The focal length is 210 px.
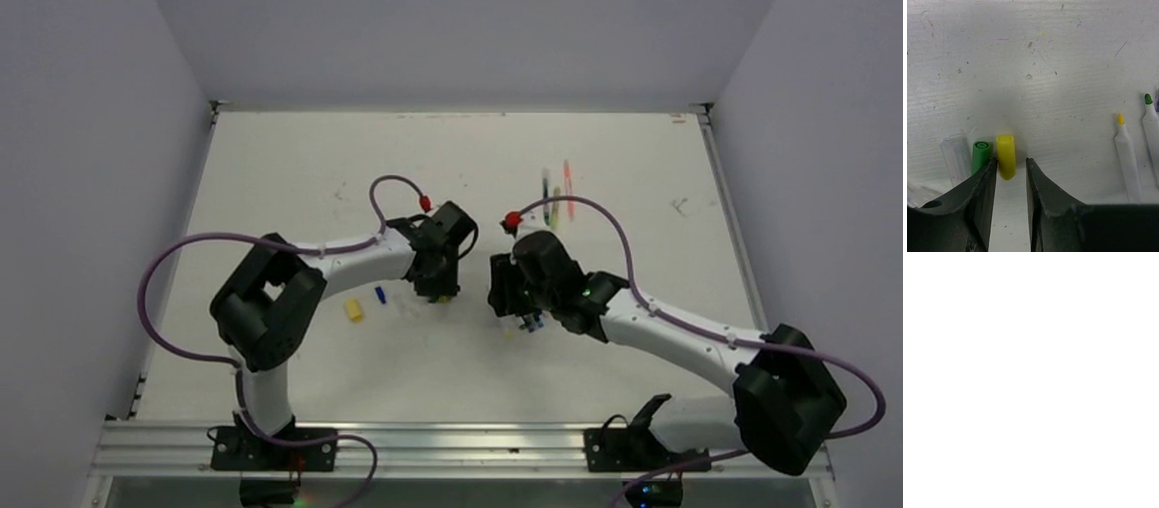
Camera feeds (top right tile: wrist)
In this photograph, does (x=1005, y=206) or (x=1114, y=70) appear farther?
(x=1005, y=206)

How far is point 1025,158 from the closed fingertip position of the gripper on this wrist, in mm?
11

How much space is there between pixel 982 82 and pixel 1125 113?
0.104 m

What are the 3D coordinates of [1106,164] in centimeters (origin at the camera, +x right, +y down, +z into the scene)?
(6.2, 3.2, 17.3)

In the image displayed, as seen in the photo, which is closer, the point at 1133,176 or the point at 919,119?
the point at 919,119

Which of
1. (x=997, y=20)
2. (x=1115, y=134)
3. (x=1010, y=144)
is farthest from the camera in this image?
(x=1115, y=134)

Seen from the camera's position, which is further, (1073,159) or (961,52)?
(1073,159)

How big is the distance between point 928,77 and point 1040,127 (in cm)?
7.8

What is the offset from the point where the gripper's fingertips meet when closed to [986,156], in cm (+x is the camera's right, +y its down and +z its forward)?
(-1.8, -0.4, -0.7)

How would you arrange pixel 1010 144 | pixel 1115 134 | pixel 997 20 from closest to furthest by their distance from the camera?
1. pixel 997 20
2. pixel 1010 144
3. pixel 1115 134

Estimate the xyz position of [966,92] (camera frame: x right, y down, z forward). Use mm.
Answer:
(-42, -21, 126)

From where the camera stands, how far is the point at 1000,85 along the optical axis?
128mm

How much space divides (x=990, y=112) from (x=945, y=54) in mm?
43

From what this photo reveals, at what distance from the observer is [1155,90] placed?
0.150 metres

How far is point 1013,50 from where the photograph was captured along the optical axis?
0.395 ft

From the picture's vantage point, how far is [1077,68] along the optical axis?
13.2 centimetres

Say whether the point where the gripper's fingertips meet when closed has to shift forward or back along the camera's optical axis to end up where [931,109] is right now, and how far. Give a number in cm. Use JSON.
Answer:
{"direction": "back", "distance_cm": 2.1}

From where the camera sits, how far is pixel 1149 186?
19.3 centimetres

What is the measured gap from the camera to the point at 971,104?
0.130 m

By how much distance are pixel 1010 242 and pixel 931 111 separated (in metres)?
0.147

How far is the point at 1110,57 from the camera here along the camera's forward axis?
133 millimetres

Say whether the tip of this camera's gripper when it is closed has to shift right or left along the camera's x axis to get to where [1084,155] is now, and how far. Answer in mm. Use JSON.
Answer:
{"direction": "right", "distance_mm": 55}

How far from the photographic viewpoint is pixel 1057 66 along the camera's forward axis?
0.129 meters

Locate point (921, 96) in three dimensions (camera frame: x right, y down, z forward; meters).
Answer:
(-0.068, -0.018, 0.122)

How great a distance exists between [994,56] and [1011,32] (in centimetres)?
1.7

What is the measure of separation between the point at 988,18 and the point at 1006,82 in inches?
1.45

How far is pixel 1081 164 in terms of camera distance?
6.62 inches
